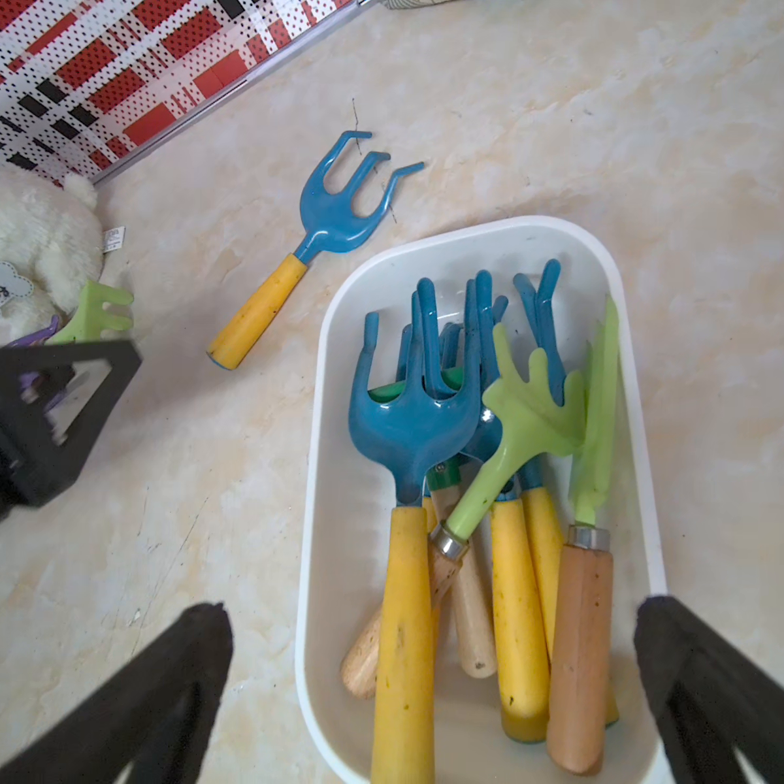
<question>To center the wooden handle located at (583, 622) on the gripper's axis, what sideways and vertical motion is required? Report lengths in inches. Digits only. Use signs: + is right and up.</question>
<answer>[2.5, -3.1]</answer>
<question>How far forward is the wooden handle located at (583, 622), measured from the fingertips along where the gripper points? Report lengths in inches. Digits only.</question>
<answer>2.5</answer>
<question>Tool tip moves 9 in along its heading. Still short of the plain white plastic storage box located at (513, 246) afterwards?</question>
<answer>No</answer>
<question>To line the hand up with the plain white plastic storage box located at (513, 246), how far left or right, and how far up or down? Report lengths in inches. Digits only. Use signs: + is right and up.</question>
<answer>[1.7, 1.7]</answer>
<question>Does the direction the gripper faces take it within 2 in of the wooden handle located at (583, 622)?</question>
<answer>No</answer>
